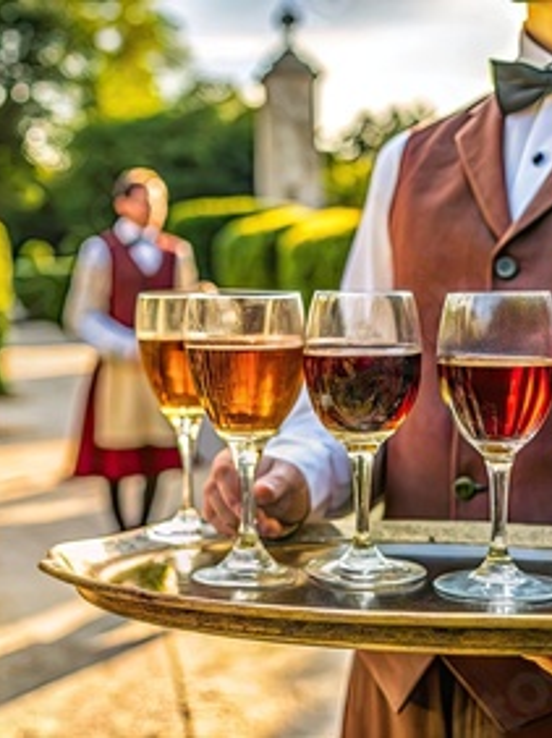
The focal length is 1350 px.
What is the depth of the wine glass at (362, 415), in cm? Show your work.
Edges: (360, 292), (368, 591)
Real span ≈ 28.9 cm
Span in the image = √((368 − 360)² + (591 − 292)²) = 299 px
Depth = focal length × real span / span in the image = 1350 × 28.9 / 299 = 130.5 cm
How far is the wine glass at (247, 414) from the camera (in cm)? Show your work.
Edges: (244, 292), (244, 588)
Real span ≈ 29.7 cm
Span in the image = 588 − 292 = 296 px
Depth = focal length × real span / span in the image = 1350 × 29.7 / 296 = 135.5 cm
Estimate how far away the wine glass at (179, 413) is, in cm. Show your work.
Edges: (166, 291), (179, 544)
Real span ≈ 29.7 cm
Span in the image = √((179 − 166)² + (544 − 291)²) = 253 px
Depth = focal length × real span / span in the image = 1350 × 29.7 / 253 = 158.5 cm
